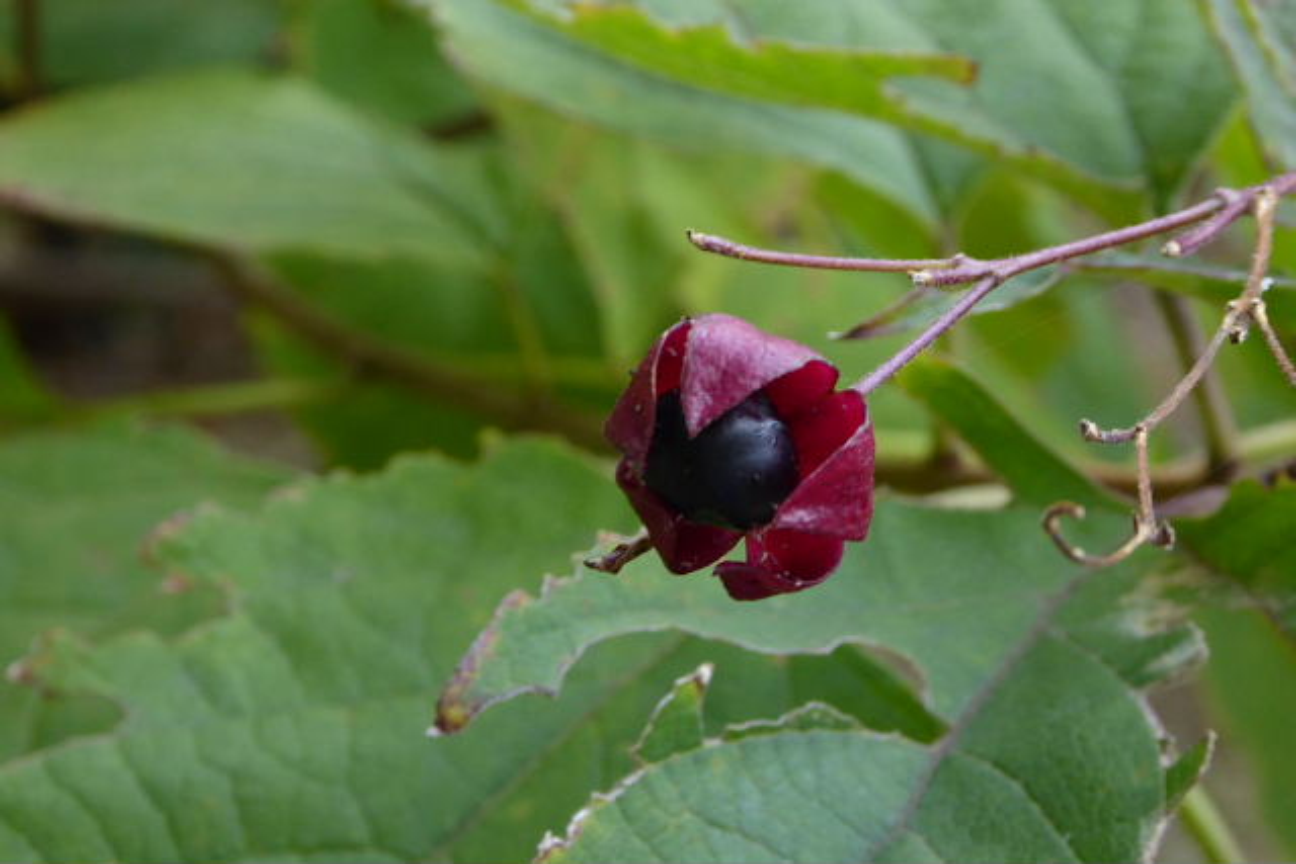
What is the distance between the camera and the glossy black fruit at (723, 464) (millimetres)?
About 103 mm.
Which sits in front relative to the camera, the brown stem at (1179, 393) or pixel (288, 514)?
The brown stem at (1179, 393).
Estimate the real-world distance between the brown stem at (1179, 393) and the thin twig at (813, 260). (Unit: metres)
About 0.018 m.
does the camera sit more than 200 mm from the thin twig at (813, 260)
No.
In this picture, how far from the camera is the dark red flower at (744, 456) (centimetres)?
About 10.4 cm.
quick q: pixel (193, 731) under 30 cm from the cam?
Yes.
